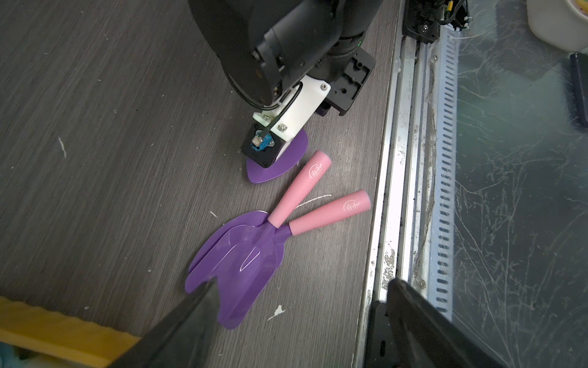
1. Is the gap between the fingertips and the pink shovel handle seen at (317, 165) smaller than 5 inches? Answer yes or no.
No
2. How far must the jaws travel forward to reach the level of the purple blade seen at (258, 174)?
About 6.4 inches
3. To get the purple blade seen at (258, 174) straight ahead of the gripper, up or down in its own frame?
Down
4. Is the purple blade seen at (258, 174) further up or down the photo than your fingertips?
Up
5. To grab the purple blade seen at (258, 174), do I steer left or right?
Left
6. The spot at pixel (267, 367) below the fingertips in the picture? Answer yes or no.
Yes
